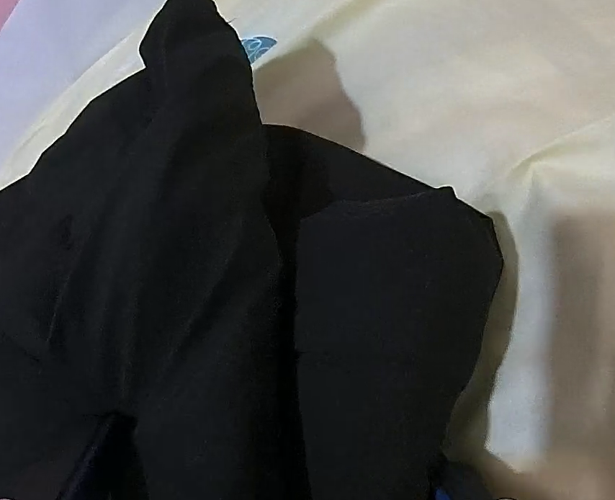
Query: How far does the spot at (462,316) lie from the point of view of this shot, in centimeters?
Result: 9.7 centimeters
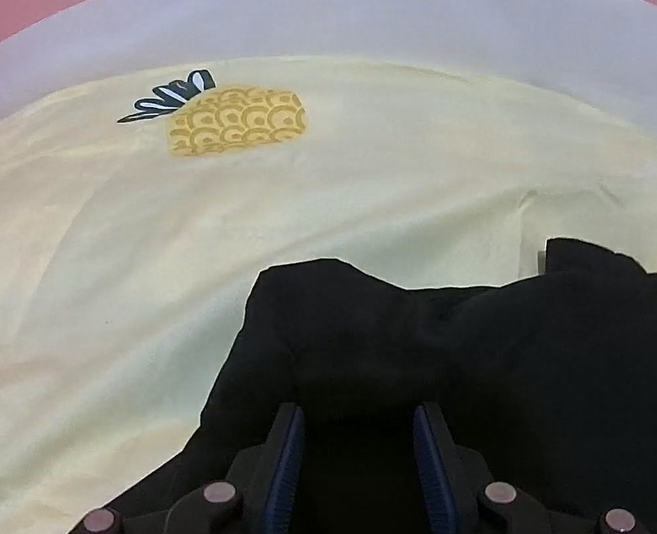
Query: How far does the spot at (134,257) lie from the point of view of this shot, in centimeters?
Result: 21.3 centimeters
